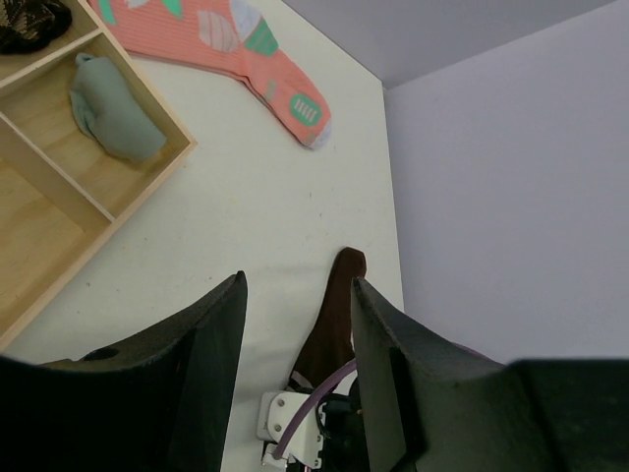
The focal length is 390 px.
Which is closer to where the photo was taken from, the spot at (353,156) or the spot at (334,292)? -> spot at (334,292)
Looking at this photo, what's the depth of the spot at (544,189) (m)? Just the number. -> 0.675
What depth does the camera see the spot at (299,143) at (m)? Just the number. -> 0.566
Farther one, the spot at (228,124) or the spot at (73,115)? -> spot at (228,124)
Find out if the spot at (500,16) is farther than 0.36 m from the camera
(Y/N) -> Y.
What's the as-the-crow-flies distance from the spot at (299,143) to the spot at (334,292) (m)? Just the number. -> 0.227
